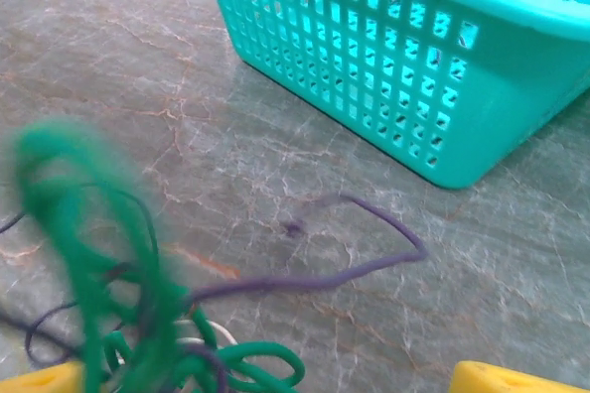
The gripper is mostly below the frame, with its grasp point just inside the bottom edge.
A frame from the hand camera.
How far should you strafe to line up with the teal basket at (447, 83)? Measure in cm. A rough figure will do. Don't use digits. -> right by seven centimetres
In the tool frame, what's the up-or-down component of the offset to the teal basket from the tool axis? Measure in cm. A rough figure will do. Don't use digits. -> up by six centimetres
Give the along-axis distance from the fingertip plane to the teal basket. Measure in cm. A rough figure will do. Don't use digits. -> ten centimetres
